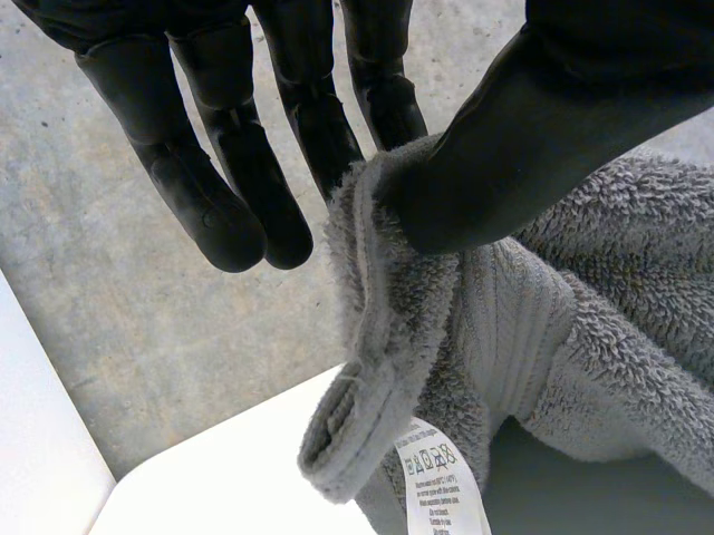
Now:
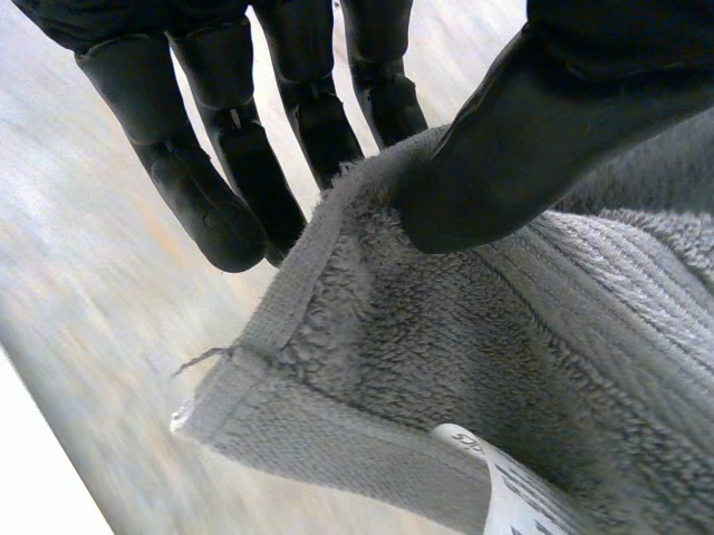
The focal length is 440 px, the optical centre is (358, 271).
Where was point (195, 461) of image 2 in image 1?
[79, 231]
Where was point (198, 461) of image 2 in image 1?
[81, 232]
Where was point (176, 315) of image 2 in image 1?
[87, 105]
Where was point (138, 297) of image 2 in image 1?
[53, 76]
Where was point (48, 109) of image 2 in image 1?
out of view
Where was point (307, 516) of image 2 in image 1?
[163, 297]
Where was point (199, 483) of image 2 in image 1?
[78, 248]
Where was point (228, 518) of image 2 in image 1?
[97, 282]
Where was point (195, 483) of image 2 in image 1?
[75, 248]
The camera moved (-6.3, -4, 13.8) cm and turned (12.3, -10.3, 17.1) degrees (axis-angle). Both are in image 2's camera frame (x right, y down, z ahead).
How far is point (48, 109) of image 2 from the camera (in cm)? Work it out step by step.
In image 1: out of view, so can't triangulate
Estimated depth ≈ 51.5 cm
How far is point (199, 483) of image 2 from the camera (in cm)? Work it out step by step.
In image 1: (78, 248)
Lens distortion: small
Without the rotation = (78, 248) rotated by (-12.3, 10.3, -17.1) degrees = (190, 407)
Shift in y = 407 − 483 = -76 px
Pixels from centre = 407 − 271 = 136 px
Depth = (focal length × move down − pixels from centre × move ahead) ÷ shift = (440 × (-4) − 136 × 13.8) ÷ (-76) = (-1760 − 1876.8) ÷ (-76) = -3636.8 ÷ (-76) = 47.9 cm
